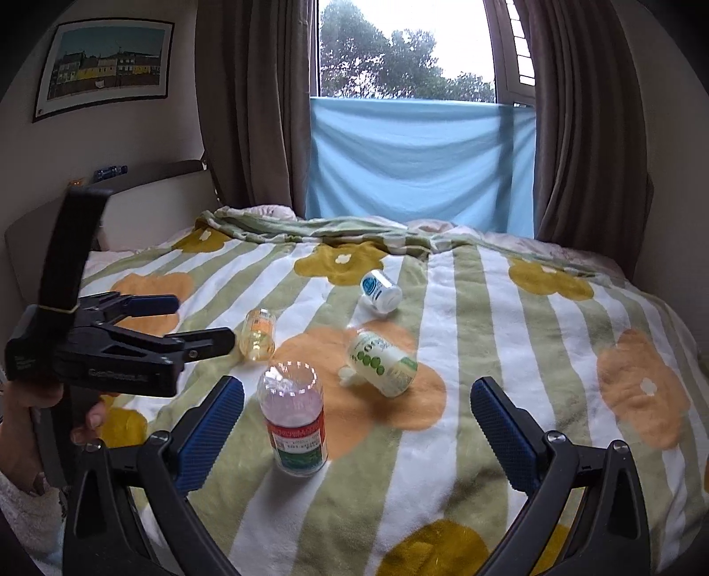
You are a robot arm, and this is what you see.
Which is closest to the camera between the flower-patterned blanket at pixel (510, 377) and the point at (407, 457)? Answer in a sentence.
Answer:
The point at (407, 457) is nearer the lens.
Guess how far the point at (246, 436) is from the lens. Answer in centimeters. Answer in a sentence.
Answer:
That's 30 cm.
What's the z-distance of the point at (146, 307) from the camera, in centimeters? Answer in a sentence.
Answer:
The point at (146, 307) sits about 20 cm away.
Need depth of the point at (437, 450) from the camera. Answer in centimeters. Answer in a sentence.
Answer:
I'd say 27 cm.
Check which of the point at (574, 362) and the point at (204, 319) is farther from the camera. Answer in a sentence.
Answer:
The point at (204, 319), it's more distant.
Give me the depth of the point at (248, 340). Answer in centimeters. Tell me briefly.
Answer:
Roughly 42 cm from the viewpoint.
